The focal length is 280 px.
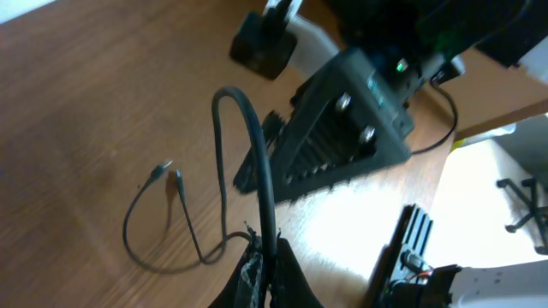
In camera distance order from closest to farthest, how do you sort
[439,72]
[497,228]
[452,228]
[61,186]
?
[439,72] → [61,186] → [452,228] → [497,228]

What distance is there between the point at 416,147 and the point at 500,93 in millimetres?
240

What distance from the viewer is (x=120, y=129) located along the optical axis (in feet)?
1.40

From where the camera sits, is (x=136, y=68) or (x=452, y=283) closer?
(x=452, y=283)

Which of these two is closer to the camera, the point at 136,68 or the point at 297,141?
the point at 297,141

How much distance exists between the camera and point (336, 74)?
0.14 metres

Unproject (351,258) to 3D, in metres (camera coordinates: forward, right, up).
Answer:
(0.509, 0.141, -0.192)

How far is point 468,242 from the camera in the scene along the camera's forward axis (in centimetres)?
186.3

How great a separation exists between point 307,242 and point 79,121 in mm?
409

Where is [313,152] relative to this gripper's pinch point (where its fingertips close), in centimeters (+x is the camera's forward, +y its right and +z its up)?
(5.4, 2.2, 3.5)

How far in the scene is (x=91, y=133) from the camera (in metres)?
0.41

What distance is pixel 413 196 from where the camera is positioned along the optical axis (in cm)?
62.4

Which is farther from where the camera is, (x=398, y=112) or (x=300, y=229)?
(x=300, y=229)

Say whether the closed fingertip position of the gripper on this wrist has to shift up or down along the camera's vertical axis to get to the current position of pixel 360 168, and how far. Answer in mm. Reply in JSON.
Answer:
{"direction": "up", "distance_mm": 26}

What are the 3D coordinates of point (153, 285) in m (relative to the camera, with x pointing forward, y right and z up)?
(0.375, -0.164, -0.178)

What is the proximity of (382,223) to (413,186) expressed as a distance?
143 mm

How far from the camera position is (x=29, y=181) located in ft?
1.18

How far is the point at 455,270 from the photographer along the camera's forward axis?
386mm

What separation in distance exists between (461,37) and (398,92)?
0.05m

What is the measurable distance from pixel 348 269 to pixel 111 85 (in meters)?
0.51

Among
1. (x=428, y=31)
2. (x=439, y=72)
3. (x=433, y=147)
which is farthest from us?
(x=433, y=147)

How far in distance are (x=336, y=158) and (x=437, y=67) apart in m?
0.13

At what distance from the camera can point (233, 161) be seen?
481 mm

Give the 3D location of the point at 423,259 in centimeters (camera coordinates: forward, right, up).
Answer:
(54.0, 29.2, -20.6)

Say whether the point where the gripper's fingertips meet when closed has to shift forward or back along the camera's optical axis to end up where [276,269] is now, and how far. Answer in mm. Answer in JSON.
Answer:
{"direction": "back", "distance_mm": 23}

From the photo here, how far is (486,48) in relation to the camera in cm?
17.3

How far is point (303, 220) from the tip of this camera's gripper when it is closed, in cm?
41.3
